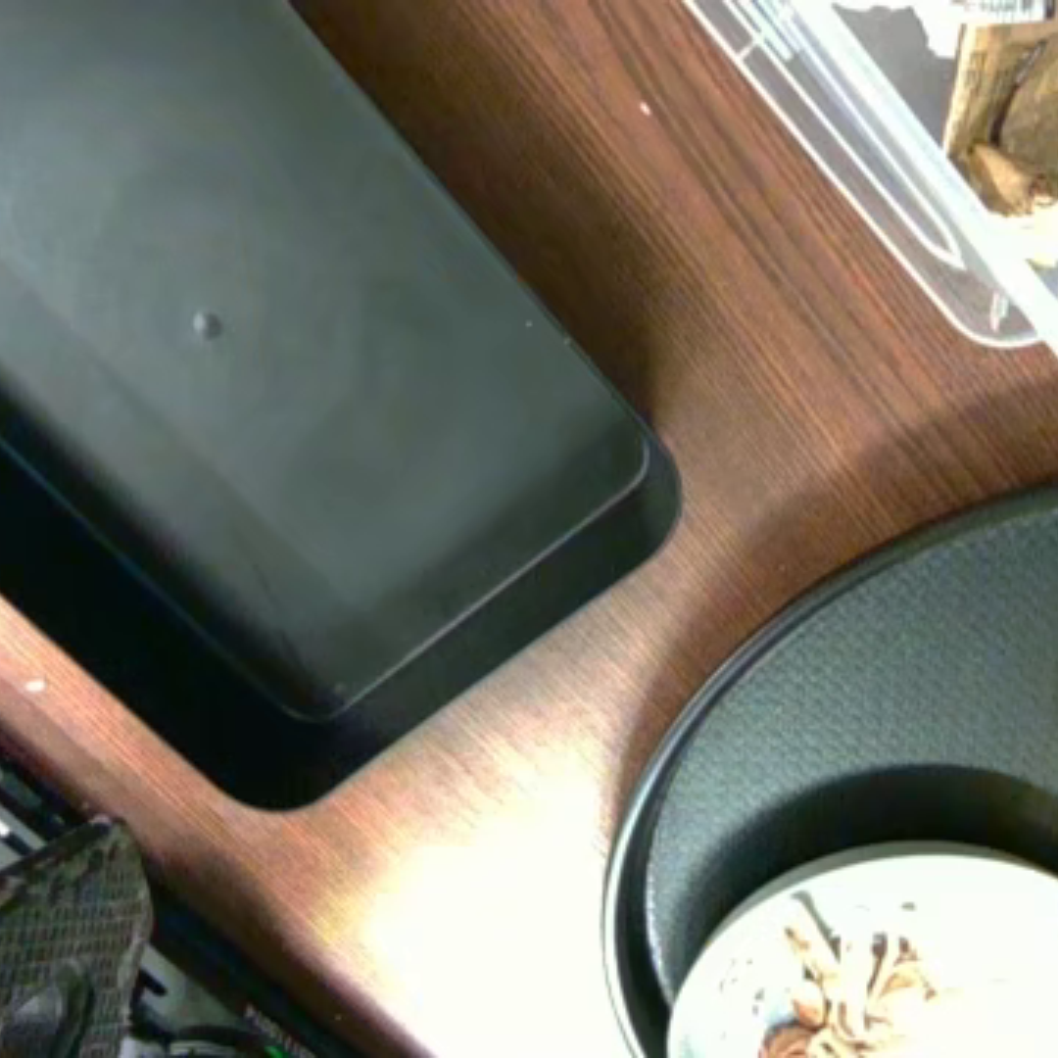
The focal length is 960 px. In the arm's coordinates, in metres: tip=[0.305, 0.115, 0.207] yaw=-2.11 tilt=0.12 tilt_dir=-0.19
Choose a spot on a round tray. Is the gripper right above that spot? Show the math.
Round tray: at (906, 677)
Going straight down, the gripper lands at: (640, 414)
Offset right in the image ≈ 0.092 m
Offset up in the image ≈ -0.094 m
Image right, in the arm's axes = (cos(yaw), sin(yaw)) = (cos(-2.11), sin(-2.11)) = (-0.513, -0.858)
Image up, in the arm's axes = (-sin(yaw), cos(yaw)) = (0.858, -0.513)
Move = offset right × image right + offset up × image up = 0.092 × (-0.513, -0.858) + (-0.094) × (0.858, -0.513) = (-0.128, -0.031) m
New position = tip + move = (0.305, 0.115) + (-0.128, -0.031) = (0.177, 0.084) m
Length of the move = √((-0.128)² + (-0.031)²) = 0.132 m
Lined up (within 0.02 m)? 0.132 ≥ 0.02, so no
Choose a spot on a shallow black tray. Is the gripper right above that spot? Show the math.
Shallow black tray: at (201, 351)
Going straight down, the gripper lands at: (640, 414)
Offset right in the image ≈ -0.139 m
Offset up in the image ≈ 0.015 m
Image right, in the arm's axes = (cos(yaw), sin(yaw)) = (cos(-2.11), sin(-2.11)) = (-0.513, -0.858)
Image up, in the arm's axes = (-sin(yaw), cos(yaw)) = (0.858, -0.513)
Move = offset right × image right + offset up × image up = -0.139 × (-0.513, -0.858) + 0.015 × (0.858, -0.513) = (0.084, 0.112) m
New position = tip + move = (0.305, 0.115) + (0.084, 0.112) = (0.389, 0.227) m
Length of the move = √(0.084² + 0.112²) = 0.140 m
Lined up (within 0.02 m)? 0.140 ≥ 0.02, so no
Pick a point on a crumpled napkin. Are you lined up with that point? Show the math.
Crumpled napkin: at (1024, 133)
Going straight down, the gripper lands at: (640, 414)
Offset right in the image ≈ 0.097 m
Offset up in the image ≈ 0.078 m
Image right, in the arm's axes = (cos(yaw), sin(yaw)) = (cos(-2.11), sin(-2.11)) = (-0.513, -0.858)
Image up, in the arm's axes = (-sin(yaw), cos(yaw)) = (0.858, -0.513)
Move = offset right × image right + offset up × image up = 0.097 × (-0.513, -0.858) + 0.078 × (0.858, -0.513) = (0.017, -0.123) m
New position = tip + move = (0.305, 0.115) + (0.017, -0.123) = (0.322, -0.008) m
Length of the move = √(0.017² + (-0.123)²) = 0.124 m
Lined up (within 0.02 m)? 0.124 ≥ 0.02, so no
